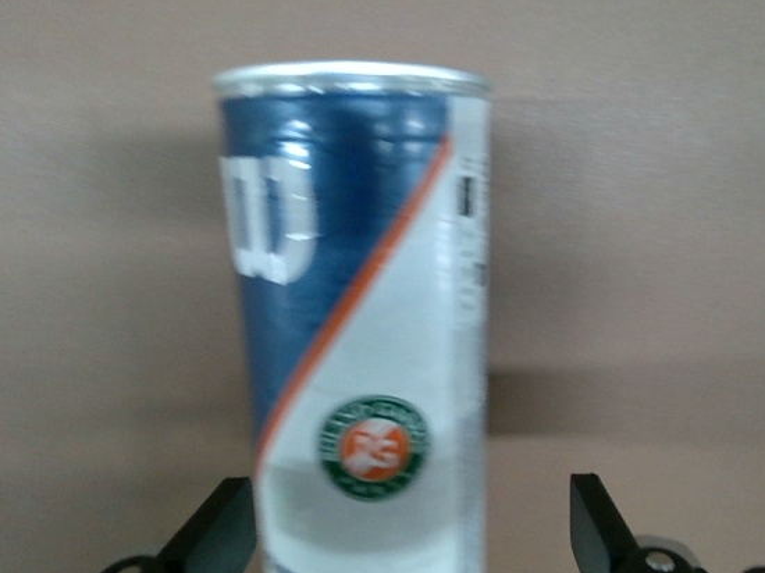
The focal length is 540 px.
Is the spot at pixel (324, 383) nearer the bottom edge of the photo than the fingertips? no
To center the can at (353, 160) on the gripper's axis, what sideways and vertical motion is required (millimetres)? 9 left, 92 up
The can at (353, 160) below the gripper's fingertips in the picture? no
